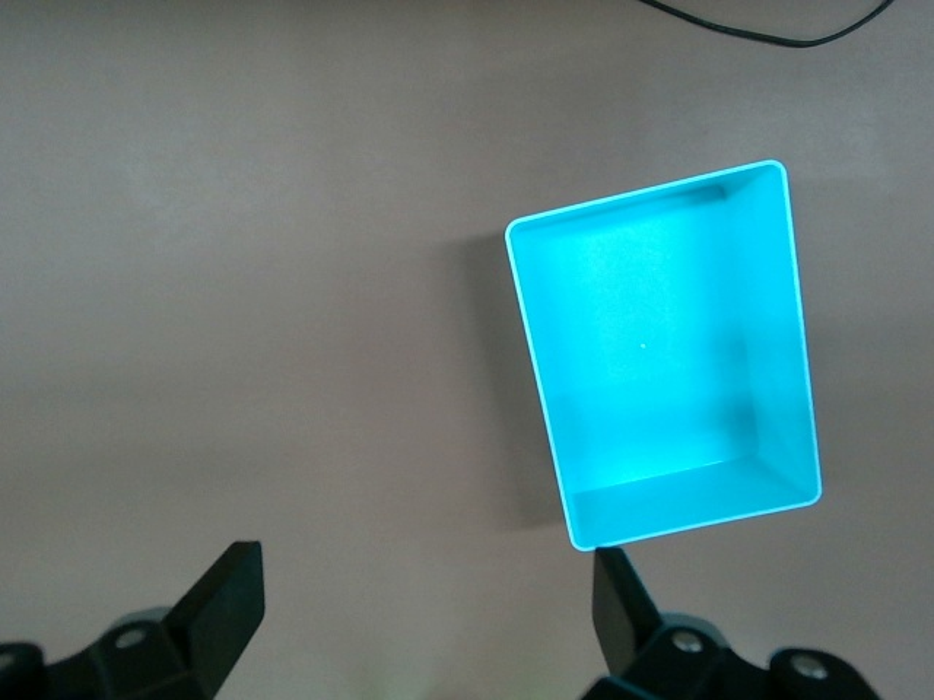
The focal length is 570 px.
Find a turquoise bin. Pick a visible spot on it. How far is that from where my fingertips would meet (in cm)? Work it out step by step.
Where the fingertips would meet: pixel (433, 557), depth ≈ 16.4 cm
Turquoise bin: pixel (660, 298), depth ≈ 58.7 cm
Forward = object depth - fingertip depth = 58.7 - 16.4 = 42.3 cm
Right of the fingertips ≈ 20.8 cm
Down from the fingertips ≈ -11.6 cm
Distance = √(forward² + right² + down²) = √(42.3² + 20.8² + (-11.6)²) = 48.5 cm
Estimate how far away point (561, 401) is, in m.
0.610
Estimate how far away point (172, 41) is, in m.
0.548
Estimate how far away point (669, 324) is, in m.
0.592
